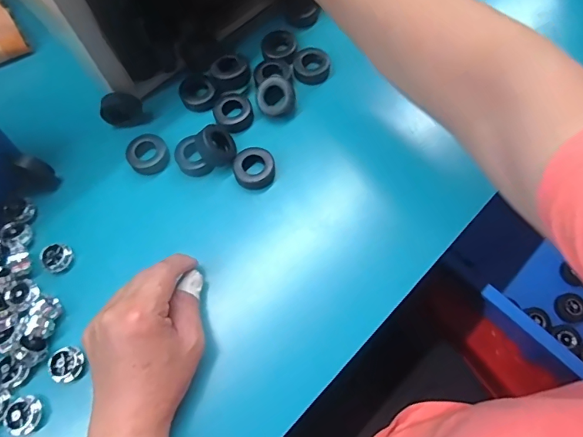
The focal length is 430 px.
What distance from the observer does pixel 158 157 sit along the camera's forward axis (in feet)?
1.300

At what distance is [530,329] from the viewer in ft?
1.678

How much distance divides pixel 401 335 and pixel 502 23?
0.386m

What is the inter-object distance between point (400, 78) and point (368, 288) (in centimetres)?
16.6

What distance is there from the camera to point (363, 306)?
34.6cm

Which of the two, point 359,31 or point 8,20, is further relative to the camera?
point 8,20

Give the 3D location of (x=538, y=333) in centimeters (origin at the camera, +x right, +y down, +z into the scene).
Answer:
(28.4, 13.1, 50.8)

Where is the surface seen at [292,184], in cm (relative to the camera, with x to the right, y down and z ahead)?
(0.1, -3.1, 38.3)

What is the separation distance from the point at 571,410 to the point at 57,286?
14.50 inches

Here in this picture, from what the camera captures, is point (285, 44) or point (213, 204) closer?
point (213, 204)

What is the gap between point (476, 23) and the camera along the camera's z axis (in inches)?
10.85

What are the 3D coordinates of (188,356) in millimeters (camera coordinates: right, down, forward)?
(-73, 97, 306)

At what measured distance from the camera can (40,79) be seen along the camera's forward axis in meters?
0.475

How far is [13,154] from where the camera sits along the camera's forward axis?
1.251 ft

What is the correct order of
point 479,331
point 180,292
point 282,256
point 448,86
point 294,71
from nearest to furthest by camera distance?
1. point 448,86
2. point 180,292
3. point 282,256
4. point 294,71
5. point 479,331

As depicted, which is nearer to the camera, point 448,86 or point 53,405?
point 448,86

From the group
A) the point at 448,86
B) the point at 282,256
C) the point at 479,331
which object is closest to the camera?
the point at 448,86

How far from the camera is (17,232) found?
36.6cm

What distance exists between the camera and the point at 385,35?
31.0cm

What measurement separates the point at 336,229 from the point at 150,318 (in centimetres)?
16.4

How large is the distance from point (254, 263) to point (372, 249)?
0.100 meters

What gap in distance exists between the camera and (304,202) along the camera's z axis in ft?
1.230

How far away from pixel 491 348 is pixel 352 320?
1.172 feet
